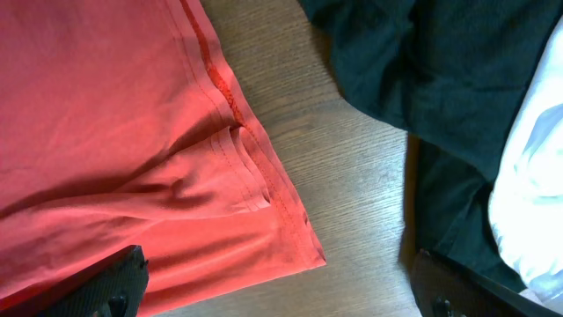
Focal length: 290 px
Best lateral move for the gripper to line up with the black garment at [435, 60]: right.
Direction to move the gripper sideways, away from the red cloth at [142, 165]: right.
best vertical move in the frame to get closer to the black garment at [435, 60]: up
